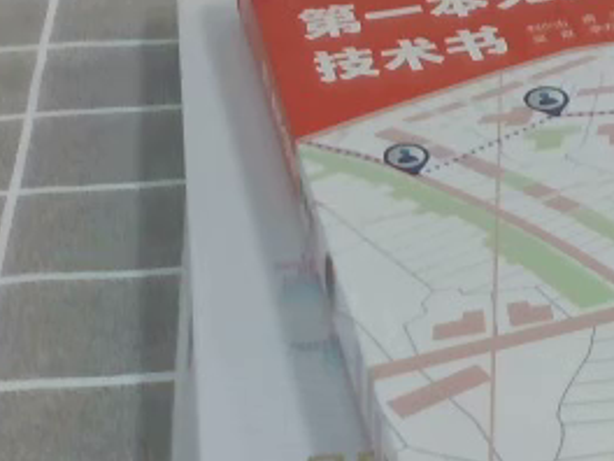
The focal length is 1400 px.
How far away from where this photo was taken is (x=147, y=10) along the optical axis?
450 millimetres

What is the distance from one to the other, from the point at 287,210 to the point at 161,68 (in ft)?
0.356

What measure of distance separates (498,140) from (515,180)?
0.051 ft

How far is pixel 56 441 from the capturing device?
30.2 centimetres

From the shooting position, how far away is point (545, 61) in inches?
13.56

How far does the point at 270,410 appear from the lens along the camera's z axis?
280 mm

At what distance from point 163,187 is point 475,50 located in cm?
8.8

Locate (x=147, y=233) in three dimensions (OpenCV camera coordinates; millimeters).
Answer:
(-40, 1, 358)

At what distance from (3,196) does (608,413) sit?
0.618 feet

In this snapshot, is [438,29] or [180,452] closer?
[180,452]

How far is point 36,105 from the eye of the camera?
411mm

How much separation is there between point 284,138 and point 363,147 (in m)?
0.024

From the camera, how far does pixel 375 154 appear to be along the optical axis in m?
0.321

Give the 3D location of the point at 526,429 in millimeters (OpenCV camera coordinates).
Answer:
(39, 36, 250)

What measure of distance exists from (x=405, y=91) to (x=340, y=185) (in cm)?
3.9

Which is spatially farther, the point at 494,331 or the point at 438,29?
the point at 438,29

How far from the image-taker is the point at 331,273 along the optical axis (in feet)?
0.965

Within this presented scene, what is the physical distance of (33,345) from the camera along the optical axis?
1.073ft

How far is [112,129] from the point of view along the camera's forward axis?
0.398 m

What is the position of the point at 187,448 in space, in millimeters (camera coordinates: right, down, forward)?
(-25, 46, 294)
